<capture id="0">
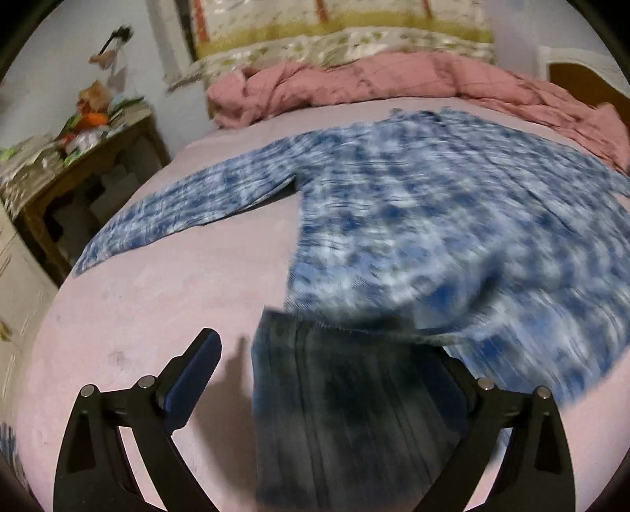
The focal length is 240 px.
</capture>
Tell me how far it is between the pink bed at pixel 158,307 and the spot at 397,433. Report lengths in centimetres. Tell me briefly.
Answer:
Somewhere around 20.2 cm.
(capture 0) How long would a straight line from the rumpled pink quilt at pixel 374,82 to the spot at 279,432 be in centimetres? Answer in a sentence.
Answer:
The distance is about 89.1 cm.
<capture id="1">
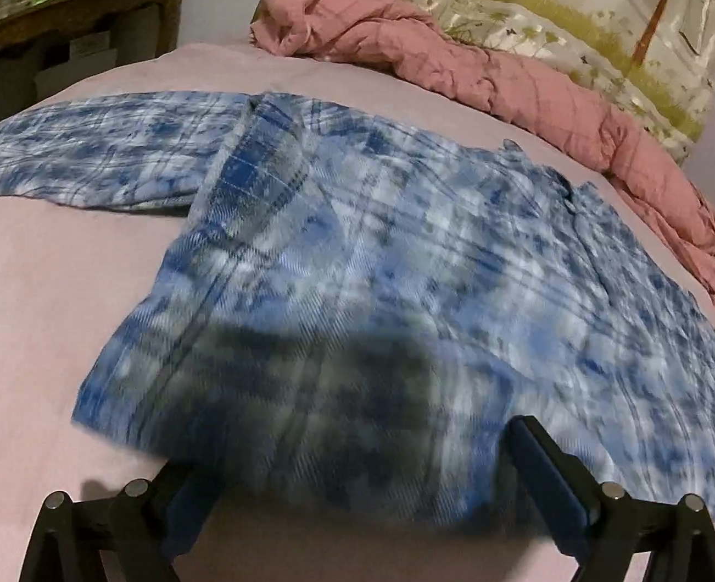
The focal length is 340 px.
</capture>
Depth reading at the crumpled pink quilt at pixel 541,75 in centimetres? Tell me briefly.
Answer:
Roughly 57.4 cm from the viewpoint.
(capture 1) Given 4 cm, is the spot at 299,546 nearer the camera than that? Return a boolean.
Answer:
false
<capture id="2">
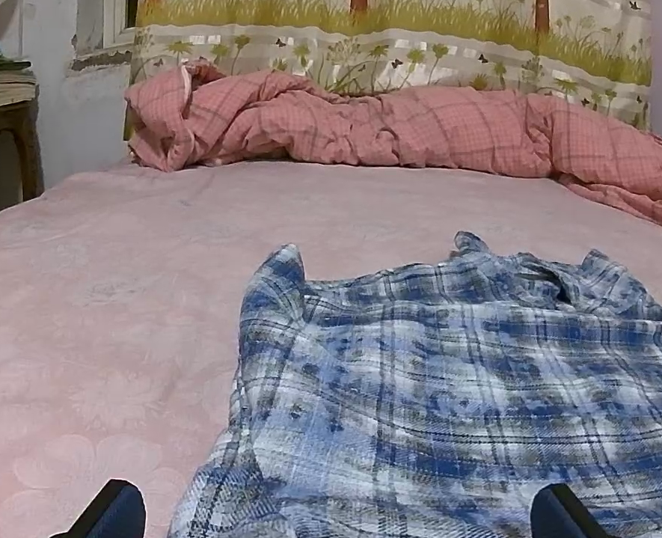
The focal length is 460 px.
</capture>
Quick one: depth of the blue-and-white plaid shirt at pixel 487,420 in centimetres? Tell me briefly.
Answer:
Close to 18.7 cm.
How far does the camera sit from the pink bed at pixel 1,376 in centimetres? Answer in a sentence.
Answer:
I'd say 21.2 cm.
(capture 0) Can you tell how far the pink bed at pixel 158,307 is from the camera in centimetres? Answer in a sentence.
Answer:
The pink bed at pixel 158,307 sits about 17.9 cm away.
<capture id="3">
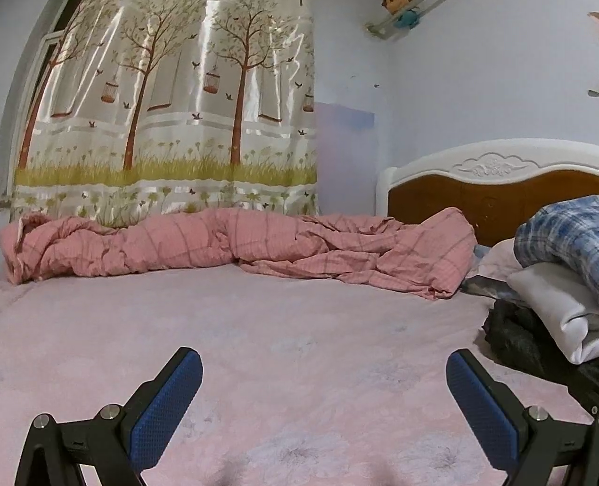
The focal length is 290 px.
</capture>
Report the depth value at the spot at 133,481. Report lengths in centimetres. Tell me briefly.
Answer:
Roughly 3.9 cm.
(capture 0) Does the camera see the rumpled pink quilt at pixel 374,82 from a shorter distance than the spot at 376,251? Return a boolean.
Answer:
false
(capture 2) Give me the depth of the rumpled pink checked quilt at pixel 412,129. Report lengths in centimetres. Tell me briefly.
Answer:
Approximately 87.4 cm.
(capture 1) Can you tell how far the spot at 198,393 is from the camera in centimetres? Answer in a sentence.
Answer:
I'd estimate 8.7 cm.
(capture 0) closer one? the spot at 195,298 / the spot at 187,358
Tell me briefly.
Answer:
Should be the spot at 187,358.
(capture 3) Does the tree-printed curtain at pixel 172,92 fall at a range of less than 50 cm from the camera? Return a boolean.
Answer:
false
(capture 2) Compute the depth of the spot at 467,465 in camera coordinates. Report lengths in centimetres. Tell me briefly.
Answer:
16.1 cm.
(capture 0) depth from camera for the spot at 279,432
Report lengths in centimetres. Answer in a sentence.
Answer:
It's 9.4 cm away.
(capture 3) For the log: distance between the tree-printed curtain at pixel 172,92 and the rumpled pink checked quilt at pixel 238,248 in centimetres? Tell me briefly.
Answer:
About 74.5 cm, straight-line.
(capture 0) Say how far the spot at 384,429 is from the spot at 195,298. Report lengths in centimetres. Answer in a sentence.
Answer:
I'd say 16.3 cm.
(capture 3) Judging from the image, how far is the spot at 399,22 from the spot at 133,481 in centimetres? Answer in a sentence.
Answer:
That's roughly 201.3 cm.
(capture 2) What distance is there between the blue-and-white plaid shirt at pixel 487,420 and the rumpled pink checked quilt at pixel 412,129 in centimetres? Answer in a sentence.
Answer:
It comes to 77.4 cm.
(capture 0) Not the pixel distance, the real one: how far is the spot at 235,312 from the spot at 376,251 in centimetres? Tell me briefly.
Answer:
Approximately 11.2 cm.
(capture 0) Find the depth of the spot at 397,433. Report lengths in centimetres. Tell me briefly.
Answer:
Approximately 8.6 cm.
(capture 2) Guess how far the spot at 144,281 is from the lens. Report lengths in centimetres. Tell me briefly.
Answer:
Depth: 34.0 cm.
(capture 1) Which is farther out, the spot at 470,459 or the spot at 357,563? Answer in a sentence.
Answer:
The more distant is the spot at 470,459.
